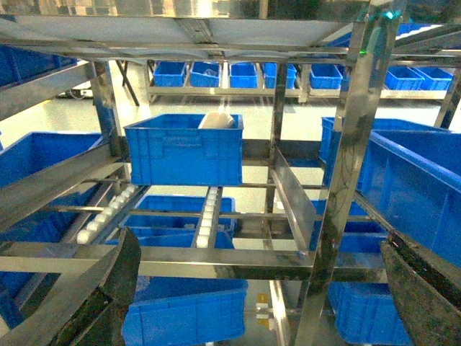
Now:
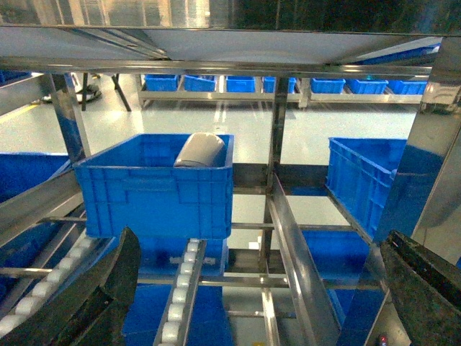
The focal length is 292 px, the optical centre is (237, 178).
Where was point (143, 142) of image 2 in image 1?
[165, 121]
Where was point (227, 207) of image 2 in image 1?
[240, 162]
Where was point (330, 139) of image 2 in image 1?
[323, 118]
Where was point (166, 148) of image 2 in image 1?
[185, 125]
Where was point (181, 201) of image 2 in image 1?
[205, 155]
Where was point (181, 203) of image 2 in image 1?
[204, 157]
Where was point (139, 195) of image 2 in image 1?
[173, 151]
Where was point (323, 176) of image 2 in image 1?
[316, 150]
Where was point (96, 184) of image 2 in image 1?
[141, 141]
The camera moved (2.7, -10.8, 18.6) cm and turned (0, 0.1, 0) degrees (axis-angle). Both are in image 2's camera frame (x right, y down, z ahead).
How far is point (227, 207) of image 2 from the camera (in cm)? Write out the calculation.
Same point in image 1: (240, 162)
Lens distortion: small
Without the rotation = (240, 162) rotated by (0, -0.1, 0) degrees = (239, 162)
Shift in y = 162 - 207 = -45 px
Pixels from centre = 162 - 178 = -16 px
Depth = (focal length · move down - pixels from centre · move ahead) / shift = (292 · (-10.8) - (-16) · 18.6) / (-45) = (-3153.6 - (-297.6)) / (-45) = -2856 / (-45) = 63.5 cm
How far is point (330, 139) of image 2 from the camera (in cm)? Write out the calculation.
Same point in image 1: (323, 118)
Lens distortion: small
Without the rotation = (323, 118) rotated by (0, -0.1, 0) degrees = (322, 118)
Shift in y = 118 - 139 = -21 px
Pixels from centre = 118 - 178 = -60 px
Depth = (focal length · move down - pixels from centre · move ahead) / shift = (292 · (-10.8) - (-60) · 18.6) / (-21) = (-3153.6 - (-1116)) / (-21) = -2037.6 / (-21) = 97.0 cm
